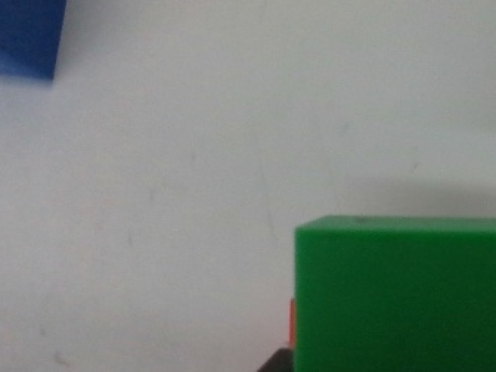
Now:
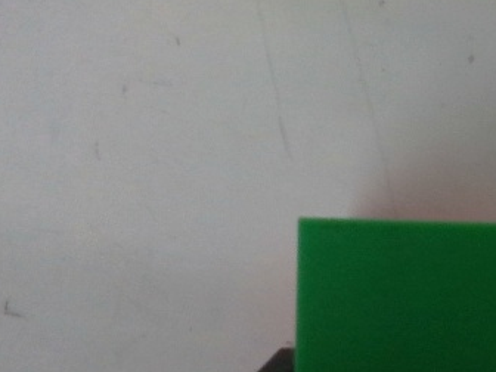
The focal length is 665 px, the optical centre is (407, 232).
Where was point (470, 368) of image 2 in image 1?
moved
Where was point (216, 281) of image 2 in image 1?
[216, 338]
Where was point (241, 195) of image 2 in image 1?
[236, 271]
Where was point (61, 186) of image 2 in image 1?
[102, 266]
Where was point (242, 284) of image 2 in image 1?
[236, 340]
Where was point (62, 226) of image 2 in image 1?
[102, 296]
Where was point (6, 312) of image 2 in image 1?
[58, 362]
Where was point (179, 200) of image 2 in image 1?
[189, 275]
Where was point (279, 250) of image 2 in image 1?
[265, 313]
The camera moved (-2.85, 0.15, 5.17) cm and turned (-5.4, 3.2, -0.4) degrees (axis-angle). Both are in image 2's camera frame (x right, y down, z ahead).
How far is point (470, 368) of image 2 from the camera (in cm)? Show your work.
Match in image 1: it moved, so can't triangulate
Depth ≈ 9.1 cm
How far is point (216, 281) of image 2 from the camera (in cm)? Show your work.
Match in image 1: (216, 338)
Lens distortion: small
Without the rotation = (216, 338) rotated by (5.4, -3.2, 0.4) degrees = (177, 274)
Shift in x = 177 − 216 = -39 px
Pixels from centre = 177 − 407 = -230 px
Depth = (focal length × move right − pixels from centre × move ahead) / shift = (665 × (-2.85) − (-230) × 5.17) / (-39) = (-1895.25 − (-1189.1)) / (-39) = -706.15 / (-39) = 18.1 cm
